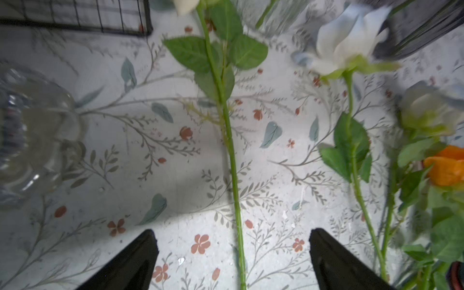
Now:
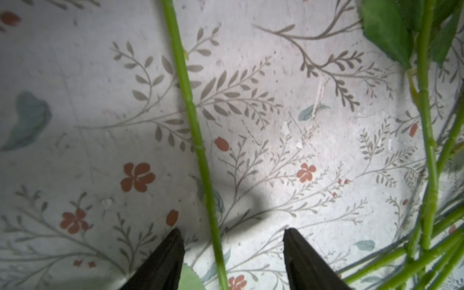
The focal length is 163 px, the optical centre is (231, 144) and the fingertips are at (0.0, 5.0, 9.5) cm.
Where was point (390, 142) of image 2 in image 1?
[349, 225]
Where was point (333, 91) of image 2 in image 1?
[310, 193]
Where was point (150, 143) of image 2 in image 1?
[211, 222]
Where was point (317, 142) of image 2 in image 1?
[304, 224]
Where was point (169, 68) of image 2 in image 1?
[226, 181]
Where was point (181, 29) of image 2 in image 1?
[234, 163]
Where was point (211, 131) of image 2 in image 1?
[243, 216]
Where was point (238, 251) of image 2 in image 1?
out of view
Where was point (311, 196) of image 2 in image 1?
[303, 262]
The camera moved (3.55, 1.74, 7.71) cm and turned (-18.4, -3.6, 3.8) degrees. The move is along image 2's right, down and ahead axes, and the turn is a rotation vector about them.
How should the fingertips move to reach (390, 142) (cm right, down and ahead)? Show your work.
In image 1: (349, 225)
Lens distortion: small
Without the rotation = (349, 225) rotated by (18.4, 3.6, -3.8) degrees = (357, 162)
Disparity in x = 357 - 390 = -33 px
Pixels from centre = 357 - 231 = 126 px
Depth = (focal length * move right - pixels from centre * move ahead) / disparity = (163 * 3.55 - 126 * 7.71) / (-33) = (578.65 - 971.46) / (-33) = -392.81 / (-33) = 11.9 cm
Right of the camera = (x - centre x) * depth / focal length = (390 - 231) * 11.9 / 163 = 11.6 cm
Down from the camera = (y - centre y) * depth / focal length = (142 - 144) * 11.9 / 163 = -0.1 cm
Offset = (right, down, depth) - fingertips = (11.6, -0.1, 11.9) - (0.0, 5.0, 9.5) = (11.6, -5.1, 2.4) cm
Between the fingers? no
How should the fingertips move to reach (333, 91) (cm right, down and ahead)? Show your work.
In image 1: (310, 193)
Lens distortion: small, but non-square pixels can throw off triangulation
Depth ≈ 10.4 cm
Right of the camera ≈ 6.5 cm
Down from the camera ≈ -3.2 cm
Offset = (right, down, depth) - fingertips = (6.5, -3.2, 10.4) - (0.0, 5.0, 9.5) = (6.5, -8.2, 0.9) cm
Between the fingers? no
